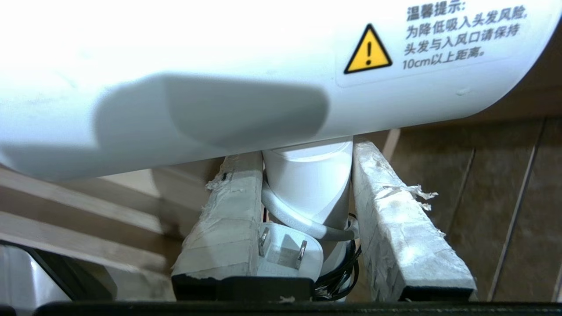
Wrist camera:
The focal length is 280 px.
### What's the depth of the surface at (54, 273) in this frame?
The surface at (54, 273) sits about 18.7 inches away.

